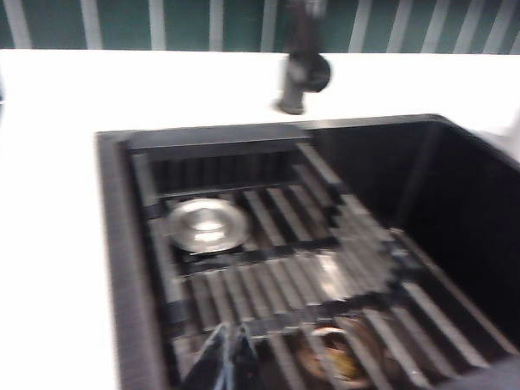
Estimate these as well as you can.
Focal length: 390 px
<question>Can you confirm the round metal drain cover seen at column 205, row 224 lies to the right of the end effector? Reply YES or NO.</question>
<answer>NO</answer>
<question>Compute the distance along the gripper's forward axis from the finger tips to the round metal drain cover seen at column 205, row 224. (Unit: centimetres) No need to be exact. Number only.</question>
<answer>26</answer>
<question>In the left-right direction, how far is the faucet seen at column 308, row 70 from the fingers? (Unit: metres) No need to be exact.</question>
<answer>right by 0.05</answer>
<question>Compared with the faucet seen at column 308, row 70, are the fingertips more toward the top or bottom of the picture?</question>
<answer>bottom</answer>
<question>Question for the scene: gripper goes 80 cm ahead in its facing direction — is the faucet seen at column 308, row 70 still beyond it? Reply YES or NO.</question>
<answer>NO</answer>
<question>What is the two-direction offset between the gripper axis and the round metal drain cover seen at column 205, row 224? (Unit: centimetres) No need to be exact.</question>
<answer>left by 6; down by 15</answer>
